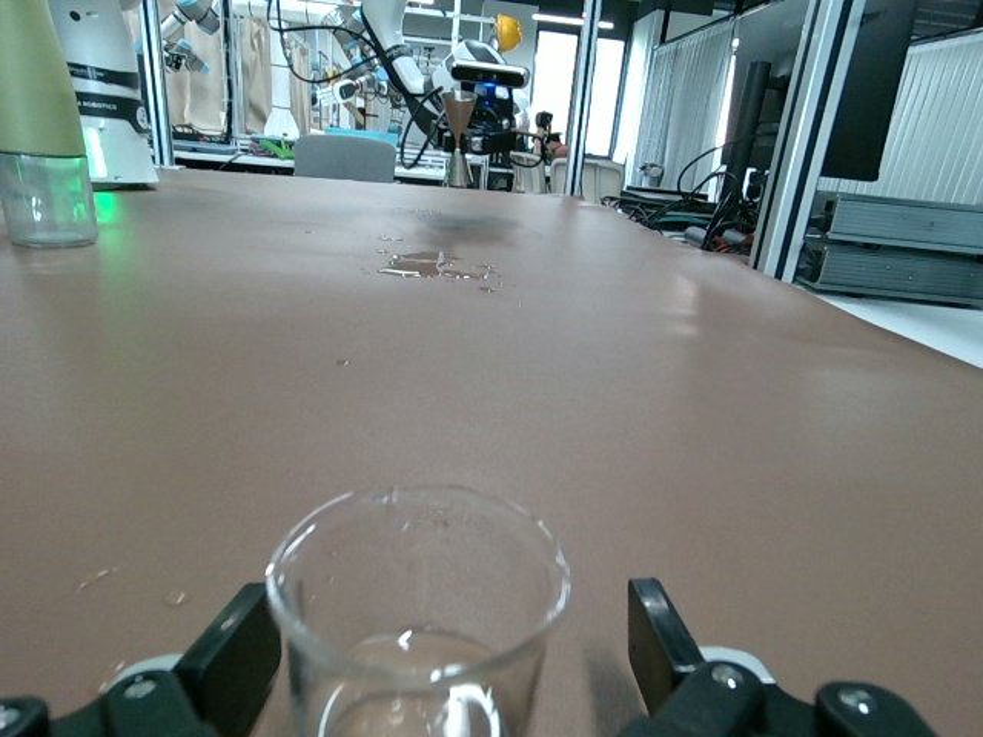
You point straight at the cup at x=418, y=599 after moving 1.2 centimetres left and 1.0 centimetres down.
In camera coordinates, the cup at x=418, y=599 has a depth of 17.6 centimetres.
